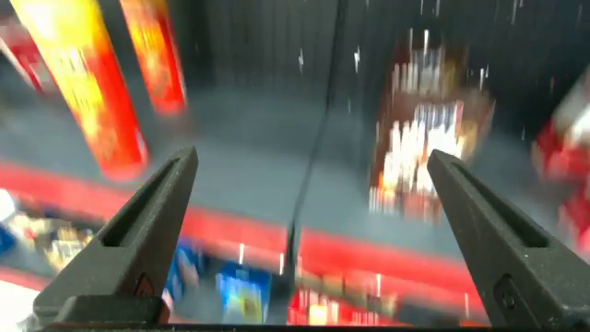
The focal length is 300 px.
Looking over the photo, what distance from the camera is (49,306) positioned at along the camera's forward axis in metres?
0.060

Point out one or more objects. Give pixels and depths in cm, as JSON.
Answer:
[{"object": "brown box", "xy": [424, 138], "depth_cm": 30.6}, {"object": "chip cans", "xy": [83, 83], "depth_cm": 34.8}]

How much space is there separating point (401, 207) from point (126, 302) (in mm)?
351

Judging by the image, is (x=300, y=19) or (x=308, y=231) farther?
(x=300, y=19)

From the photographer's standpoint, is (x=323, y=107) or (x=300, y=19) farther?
(x=323, y=107)

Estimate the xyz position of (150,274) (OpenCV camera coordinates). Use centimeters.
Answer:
(-3.9, 2.9, 8.1)

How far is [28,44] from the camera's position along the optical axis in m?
0.540

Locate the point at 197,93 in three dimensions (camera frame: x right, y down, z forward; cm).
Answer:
(-18.6, -13.8, 58.1)

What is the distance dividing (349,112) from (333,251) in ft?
0.964

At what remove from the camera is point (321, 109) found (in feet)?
1.829

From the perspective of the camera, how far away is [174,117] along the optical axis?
517 millimetres

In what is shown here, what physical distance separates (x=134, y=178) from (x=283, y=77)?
30.9 cm

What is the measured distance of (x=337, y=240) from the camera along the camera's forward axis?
342mm

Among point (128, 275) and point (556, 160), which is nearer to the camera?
point (128, 275)

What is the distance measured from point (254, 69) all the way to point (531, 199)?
476 mm

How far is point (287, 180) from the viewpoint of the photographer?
1.355ft

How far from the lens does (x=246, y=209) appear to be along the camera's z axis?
371 millimetres

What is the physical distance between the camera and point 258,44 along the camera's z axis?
52.5 cm
